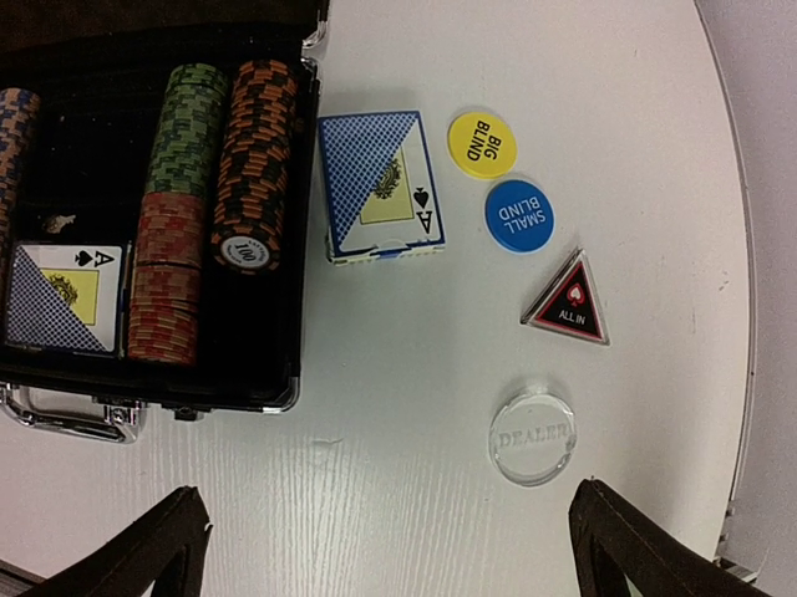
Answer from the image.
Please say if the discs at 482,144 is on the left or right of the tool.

right

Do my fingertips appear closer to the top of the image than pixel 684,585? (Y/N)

Y

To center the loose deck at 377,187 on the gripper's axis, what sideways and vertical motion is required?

0.4 centimeters left, then 3.8 centimeters up

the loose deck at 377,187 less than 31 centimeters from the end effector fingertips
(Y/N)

Y

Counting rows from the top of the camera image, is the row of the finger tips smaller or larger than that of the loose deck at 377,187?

larger

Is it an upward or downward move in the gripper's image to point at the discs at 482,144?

up

